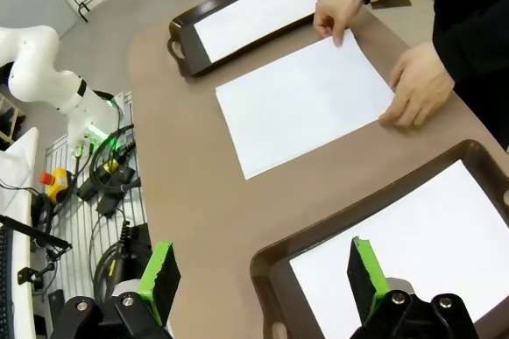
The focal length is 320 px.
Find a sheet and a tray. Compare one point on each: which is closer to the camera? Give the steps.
Sheet: at (321, 93), depth ≈ 55.9 cm
Tray: at (286, 307), depth ≈ 39.3 cm
Depths: 39.3 < 55.9
Closer to the camera: tray
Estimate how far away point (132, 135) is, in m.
0.865
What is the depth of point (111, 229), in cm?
74.1
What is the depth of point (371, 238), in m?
0.406
